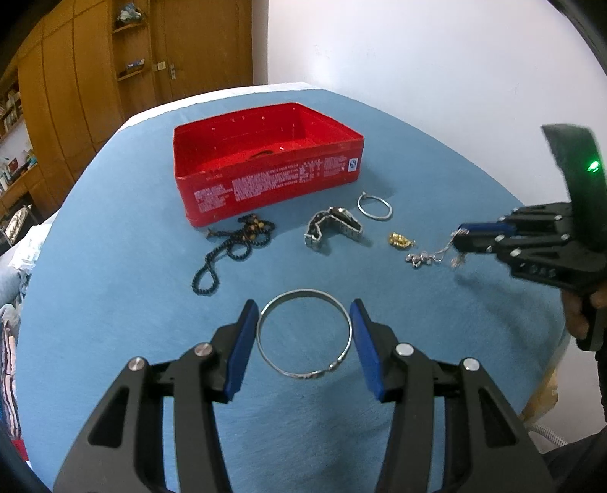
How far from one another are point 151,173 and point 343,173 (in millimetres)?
341

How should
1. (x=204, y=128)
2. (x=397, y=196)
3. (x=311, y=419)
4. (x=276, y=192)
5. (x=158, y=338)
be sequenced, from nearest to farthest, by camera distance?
1. (x=311, y=419)
2. (x=158, y=338)
3. (x=276, y=192)
4. (x=397, y=196)
5. (x=204, y=128)

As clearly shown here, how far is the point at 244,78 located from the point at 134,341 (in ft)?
9.328

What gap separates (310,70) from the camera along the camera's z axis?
1089 mm

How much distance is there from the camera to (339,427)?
0.123 metres

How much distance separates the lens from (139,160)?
15.71 inches

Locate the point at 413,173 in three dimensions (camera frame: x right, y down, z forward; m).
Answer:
(0.190, -0.127, 0.361)

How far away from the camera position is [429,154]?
1.448ft

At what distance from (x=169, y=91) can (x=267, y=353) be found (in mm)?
2782

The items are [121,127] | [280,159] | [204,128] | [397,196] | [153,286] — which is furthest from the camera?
[121,127]

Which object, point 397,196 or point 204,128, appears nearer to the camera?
point 397,196

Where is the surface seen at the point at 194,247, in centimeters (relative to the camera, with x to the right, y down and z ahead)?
(-11.7, 0.1, 23.2)

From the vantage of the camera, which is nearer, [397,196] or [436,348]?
[436,348]

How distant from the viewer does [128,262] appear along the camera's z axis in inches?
8.39

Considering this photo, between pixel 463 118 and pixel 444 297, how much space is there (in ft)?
1.918

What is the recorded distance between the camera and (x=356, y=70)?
2.551ft

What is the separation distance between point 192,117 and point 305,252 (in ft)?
2.168

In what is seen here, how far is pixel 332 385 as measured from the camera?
0.477 feet

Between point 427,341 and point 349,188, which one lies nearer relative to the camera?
point 427,341

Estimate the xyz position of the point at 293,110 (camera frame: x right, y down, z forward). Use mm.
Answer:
(-21, -277, 420)

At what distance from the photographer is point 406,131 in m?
0.540

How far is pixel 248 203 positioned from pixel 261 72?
236.2 cm

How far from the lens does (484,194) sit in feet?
1.131
